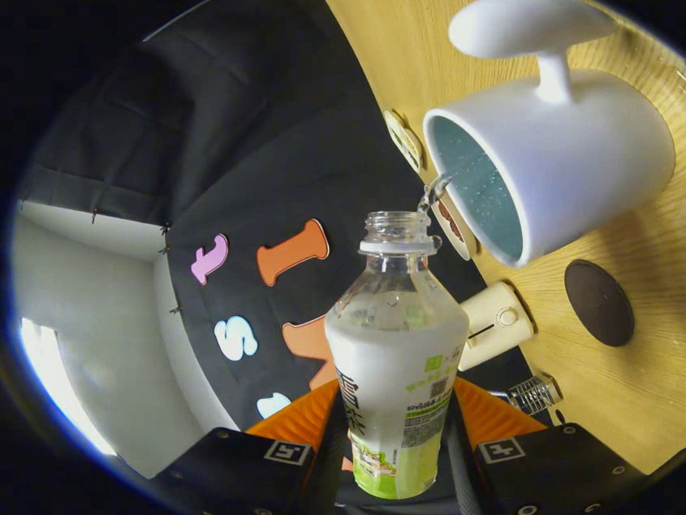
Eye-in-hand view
camera to pixel 321,333 distance pls
(Unit: millimeters) No need to be exact. Number only. 788
how far away is pixel 381,312 from the camera in this shot
(Unit: millimeters) No need to be exact. Number only. 91
How far off is pixel 297,191 from whoever took this picture? (Unit: millimeters) No need to be exact. Number only. 945
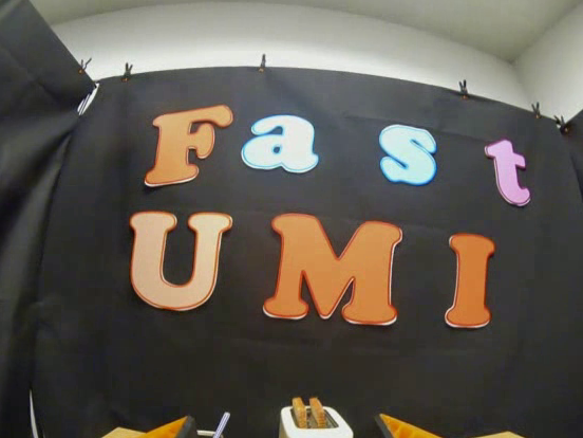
camera to pixel 475,126 distance pls
(Unit: millimeters) No need to be exact. Number only. 1124
how far away is pixel 561,158 from the camera in this shot
(Unit: millimeters) No need to be exact. Number only. 1121
How far off is pixel 282,222 from whoever took this picture? (Unit: millimeters) No need to be exact. Number only. 877
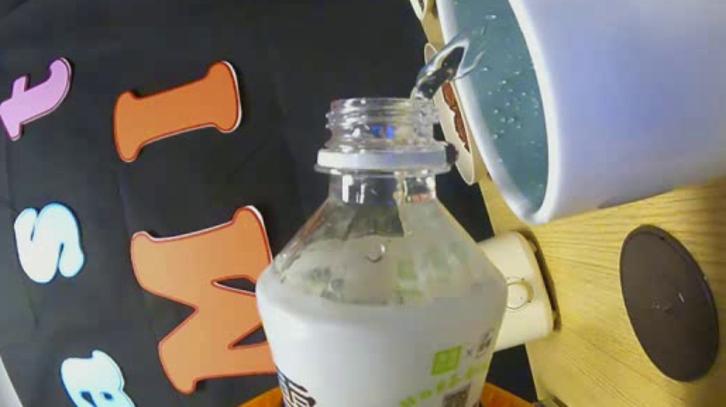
camera to pixel 305,330 distance pls
(Unit: millimeters) No need to be exact. Number only. 90
how far away is pixel 86,159 from the camera in this shot
(Unit: millimeters) No need to be exact. Number only. 858
How far off is pixel 268,21 from whoever took this picture? (Unit: millimeters) No need to be exact. Number only. 805
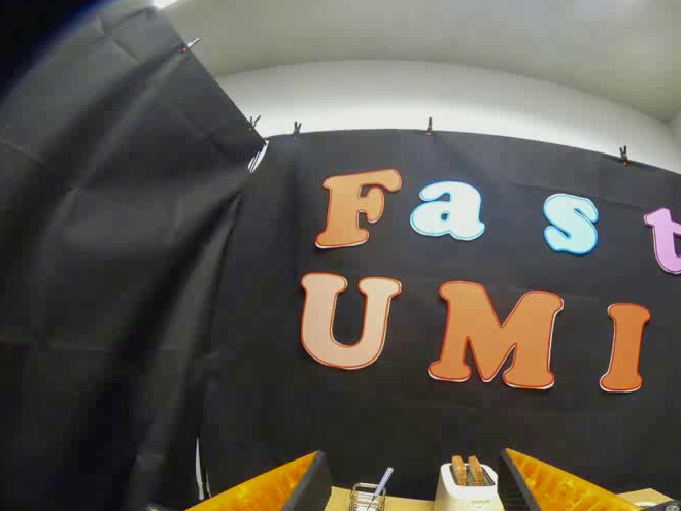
camera to pixel 530,331 distance pls
(Unit: millimeters) No need to be exact. Number only. 734
how far away is pixel 580,230 from the camera in this shot
(Unit: millimeters) No need to be exact. Number only. 840
How far off is the white toaster located at 468,510 from whoever took this picture? (Unit: millimeters) No need to be exact. Number only. 388
